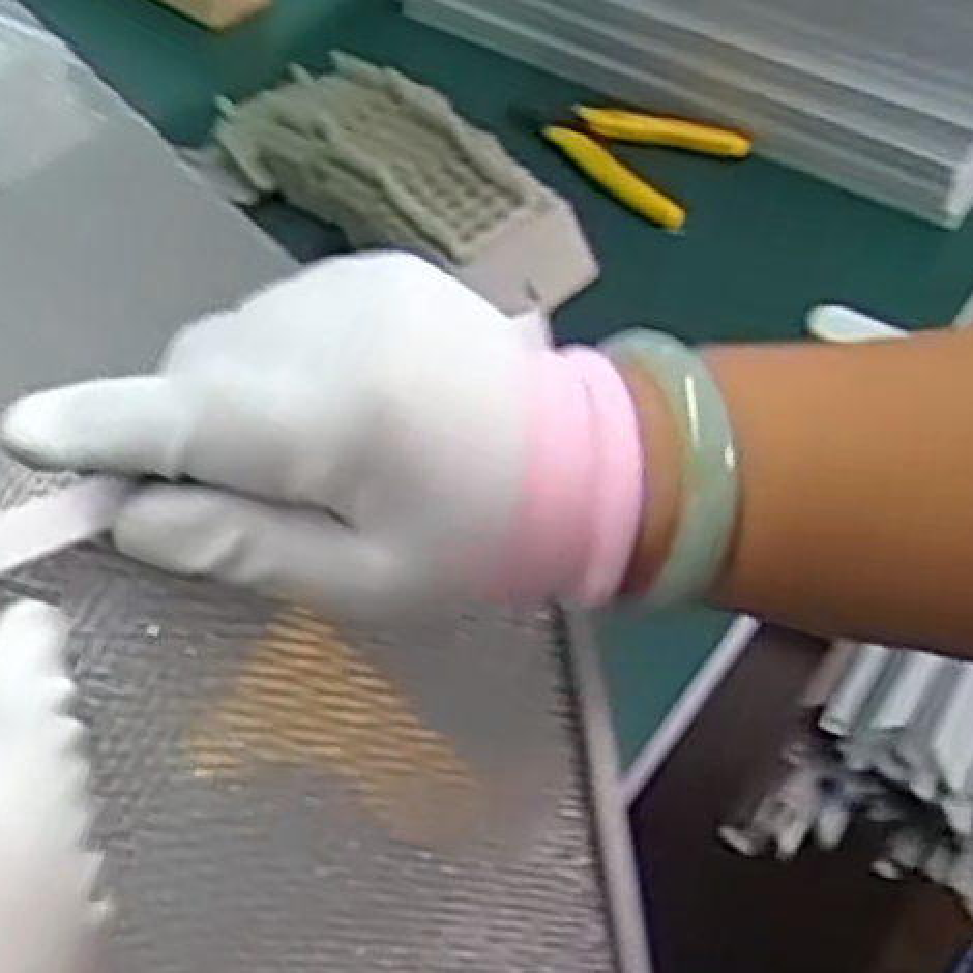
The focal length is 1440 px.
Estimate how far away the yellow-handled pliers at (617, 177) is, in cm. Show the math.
Edges: (524, 115), (744, 159)
Actual size across the line of sight ≈ 11.4 cm
Size in the image = √((744 - 524)² + (159 - 115)²) = 224 px
Depth = focal length × actual size / size in the image = 1440 × 11.4 / 224 = 73.3 cm
